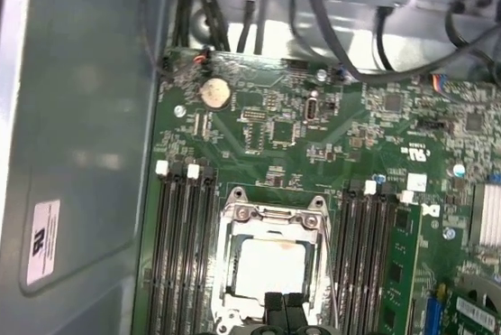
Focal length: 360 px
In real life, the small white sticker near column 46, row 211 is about 0.03 meters long.
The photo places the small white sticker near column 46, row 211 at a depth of 0.14 meters.
